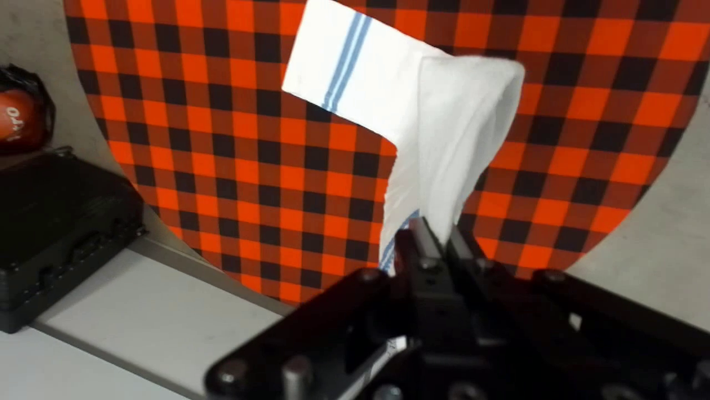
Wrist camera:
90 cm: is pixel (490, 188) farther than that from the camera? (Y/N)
N
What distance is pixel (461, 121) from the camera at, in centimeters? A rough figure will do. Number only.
16
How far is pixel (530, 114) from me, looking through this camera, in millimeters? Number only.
560
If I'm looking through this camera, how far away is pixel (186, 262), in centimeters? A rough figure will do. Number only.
176
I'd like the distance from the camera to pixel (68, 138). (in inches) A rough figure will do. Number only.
66
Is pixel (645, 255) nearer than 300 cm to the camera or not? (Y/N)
Y
